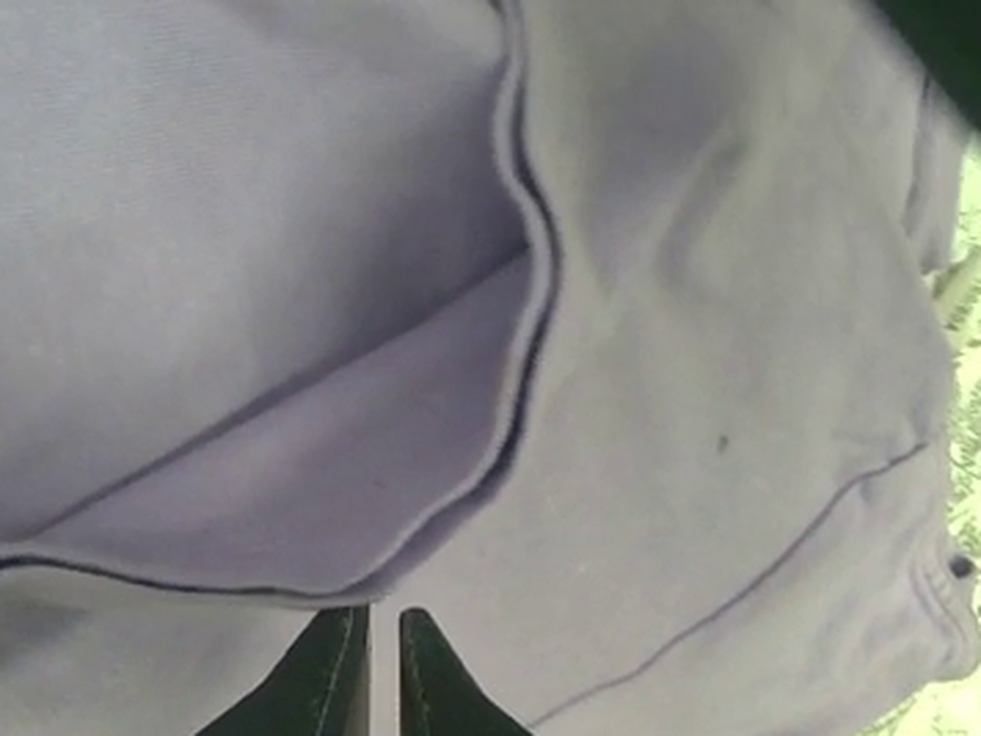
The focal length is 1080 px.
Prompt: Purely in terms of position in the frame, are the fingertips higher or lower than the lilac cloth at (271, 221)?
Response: Lower.

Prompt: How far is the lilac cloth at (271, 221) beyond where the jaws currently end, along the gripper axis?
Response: 0.047 meters.

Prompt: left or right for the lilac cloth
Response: Left.

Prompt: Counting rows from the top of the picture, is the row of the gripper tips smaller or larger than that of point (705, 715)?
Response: Smaller.

